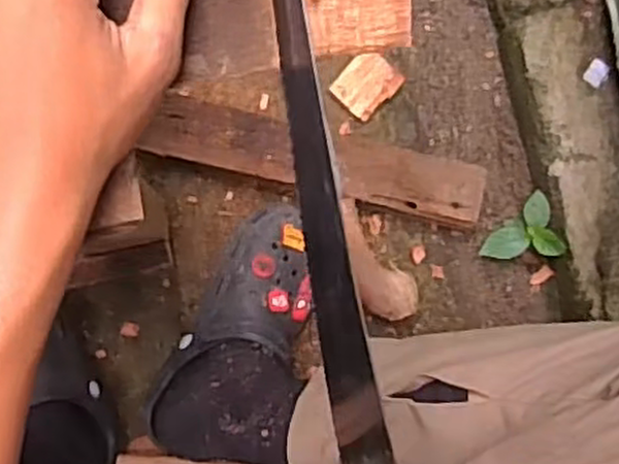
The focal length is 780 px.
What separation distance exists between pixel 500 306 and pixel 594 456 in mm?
326

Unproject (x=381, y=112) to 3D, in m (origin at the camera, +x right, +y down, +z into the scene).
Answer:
(0.074, -0.122, 0.812)

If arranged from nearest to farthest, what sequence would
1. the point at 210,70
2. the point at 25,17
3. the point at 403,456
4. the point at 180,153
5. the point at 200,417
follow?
the point at 25,17 → the point at 210,70 → the point at 403,456 → the point at 200,417 → the point at 180,153

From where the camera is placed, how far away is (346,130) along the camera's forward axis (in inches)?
31.38

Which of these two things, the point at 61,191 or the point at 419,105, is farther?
the point at 419,105

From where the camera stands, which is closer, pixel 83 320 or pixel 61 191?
pixel 61 191

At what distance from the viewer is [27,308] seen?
292mm

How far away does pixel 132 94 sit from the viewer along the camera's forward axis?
0.977 ft

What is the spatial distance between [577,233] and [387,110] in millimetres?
229

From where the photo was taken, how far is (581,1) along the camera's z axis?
783 millimetres

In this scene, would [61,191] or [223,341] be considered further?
[223,341]

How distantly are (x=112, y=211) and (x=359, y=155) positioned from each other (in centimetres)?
44.1

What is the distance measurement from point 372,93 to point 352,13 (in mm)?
455

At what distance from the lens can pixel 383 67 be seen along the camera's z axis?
2.629ft

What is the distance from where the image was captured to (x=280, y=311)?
0.716 metres

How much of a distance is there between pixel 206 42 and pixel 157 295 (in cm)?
47.5

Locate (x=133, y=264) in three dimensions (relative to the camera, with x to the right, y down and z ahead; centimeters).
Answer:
(-15.8, 3.0, 69.9)

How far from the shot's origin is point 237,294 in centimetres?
70.4

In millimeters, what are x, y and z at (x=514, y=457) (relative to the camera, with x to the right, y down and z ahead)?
(146, 161, 547)

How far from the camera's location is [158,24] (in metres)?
0.297

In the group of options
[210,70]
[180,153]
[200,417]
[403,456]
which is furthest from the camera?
[180,153]

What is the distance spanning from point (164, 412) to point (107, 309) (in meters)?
0.130

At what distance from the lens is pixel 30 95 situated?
0.281 metres
